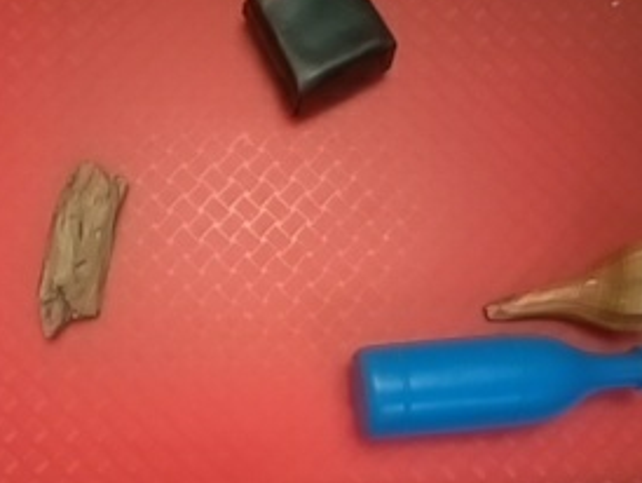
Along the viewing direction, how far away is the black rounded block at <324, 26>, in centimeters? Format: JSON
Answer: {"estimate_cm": 28.9}
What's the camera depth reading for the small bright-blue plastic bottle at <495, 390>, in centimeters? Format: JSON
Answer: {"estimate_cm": 26.8}
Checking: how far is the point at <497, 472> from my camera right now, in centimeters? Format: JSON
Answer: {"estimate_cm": 28.5}
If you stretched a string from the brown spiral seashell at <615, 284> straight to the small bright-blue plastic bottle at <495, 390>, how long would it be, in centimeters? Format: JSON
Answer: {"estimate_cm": 6.1}
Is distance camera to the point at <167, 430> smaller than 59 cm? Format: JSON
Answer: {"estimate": true}
